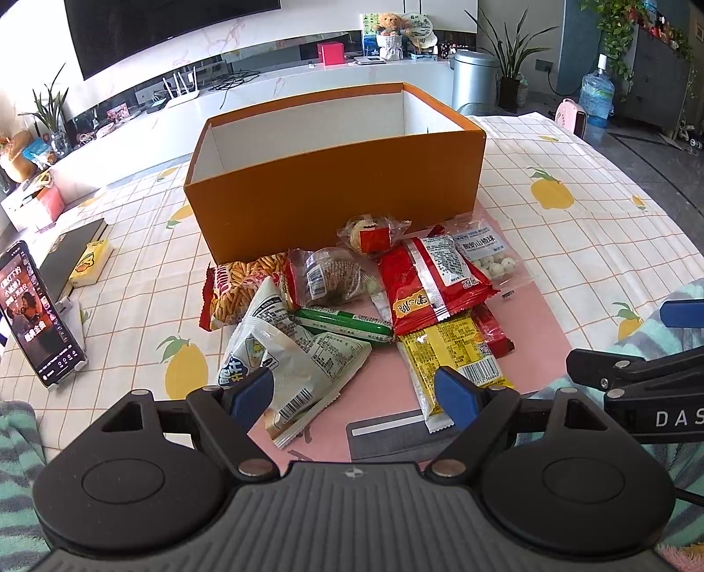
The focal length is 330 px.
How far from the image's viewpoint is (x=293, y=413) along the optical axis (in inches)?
8.59

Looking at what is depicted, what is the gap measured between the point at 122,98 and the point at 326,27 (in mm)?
1276

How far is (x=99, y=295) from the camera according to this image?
33.7cm

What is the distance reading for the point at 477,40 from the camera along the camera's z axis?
1509mm

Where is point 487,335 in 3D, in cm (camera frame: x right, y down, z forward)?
(11.1, 3.4, 25.6)

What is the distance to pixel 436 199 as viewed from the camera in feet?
1.076

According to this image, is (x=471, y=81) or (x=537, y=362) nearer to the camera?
(x=537, y=362)

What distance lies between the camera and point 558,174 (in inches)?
17.26

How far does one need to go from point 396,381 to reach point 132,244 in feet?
1.342

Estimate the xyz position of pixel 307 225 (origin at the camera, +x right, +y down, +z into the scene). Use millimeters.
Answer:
(-45, -67, 311)

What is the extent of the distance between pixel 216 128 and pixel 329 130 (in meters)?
0.165

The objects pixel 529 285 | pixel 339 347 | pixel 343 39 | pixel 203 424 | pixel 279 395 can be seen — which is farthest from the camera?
pixel 343 39

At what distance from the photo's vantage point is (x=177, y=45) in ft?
4.007

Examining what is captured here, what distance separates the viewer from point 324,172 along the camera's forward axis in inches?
10.75

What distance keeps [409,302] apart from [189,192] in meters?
0.210

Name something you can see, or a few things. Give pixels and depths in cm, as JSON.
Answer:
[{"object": "dark book", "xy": [73, 255], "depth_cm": 37.5}, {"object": "dark card", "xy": [387, 434], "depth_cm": 22.4}, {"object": "empty orange box", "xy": [339, 176], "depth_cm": 28.0}, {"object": "red packet", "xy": [431, 282], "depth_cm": 26.3}, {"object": "stand", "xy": [74, 323], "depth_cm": 30.1}, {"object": "yellow packet", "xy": [453, 357], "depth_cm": 23.4}]

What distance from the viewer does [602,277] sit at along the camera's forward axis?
30.1 centimetres

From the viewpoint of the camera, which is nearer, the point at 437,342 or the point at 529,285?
the point at 437,342
